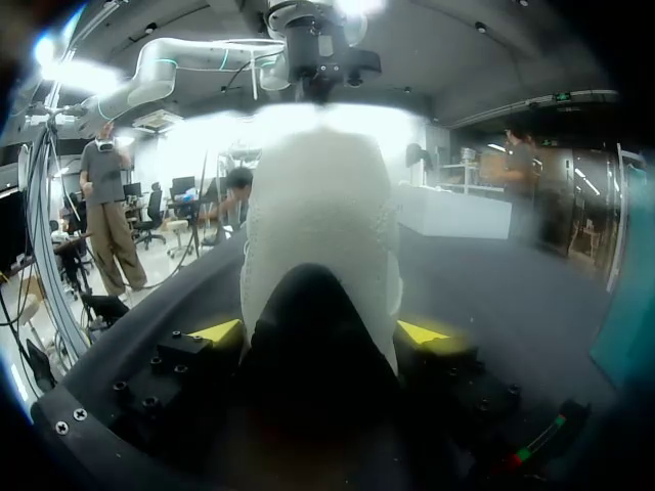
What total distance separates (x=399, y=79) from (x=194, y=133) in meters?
4.444

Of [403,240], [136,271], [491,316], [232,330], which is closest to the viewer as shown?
[232,330]

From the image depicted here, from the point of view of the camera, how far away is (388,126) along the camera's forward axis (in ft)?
13.629

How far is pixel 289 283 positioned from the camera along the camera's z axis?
0.252 feet

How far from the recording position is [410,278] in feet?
0.728

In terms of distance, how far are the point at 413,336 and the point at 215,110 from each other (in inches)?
195.98

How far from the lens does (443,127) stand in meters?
4.139

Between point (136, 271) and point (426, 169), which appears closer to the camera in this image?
point (136, 271)

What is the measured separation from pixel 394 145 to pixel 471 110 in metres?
2.063

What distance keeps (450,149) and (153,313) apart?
593.4cm

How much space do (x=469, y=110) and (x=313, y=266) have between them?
207.43 inches

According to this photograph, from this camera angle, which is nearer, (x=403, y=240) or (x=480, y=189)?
(x=403, y=240)

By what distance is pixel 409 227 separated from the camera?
0.487 metres

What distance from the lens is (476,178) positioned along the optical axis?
3.129m

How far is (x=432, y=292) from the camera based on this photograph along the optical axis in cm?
19.0

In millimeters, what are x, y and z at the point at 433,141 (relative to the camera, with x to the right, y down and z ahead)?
(2718, -2585, 4261)

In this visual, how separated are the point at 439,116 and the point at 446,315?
5746mm

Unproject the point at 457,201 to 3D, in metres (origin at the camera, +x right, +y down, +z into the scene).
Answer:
(0.300, -0.104, 0.397)

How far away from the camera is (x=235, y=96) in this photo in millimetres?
3377

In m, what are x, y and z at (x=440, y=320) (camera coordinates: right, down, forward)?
(0.094, 0.057, 0.145)

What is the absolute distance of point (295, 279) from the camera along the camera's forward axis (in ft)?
0.252

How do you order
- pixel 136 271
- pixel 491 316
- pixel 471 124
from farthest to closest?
pixel 471 124 → pixel 136 271 → pixel 491 316

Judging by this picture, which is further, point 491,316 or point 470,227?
point 470,227
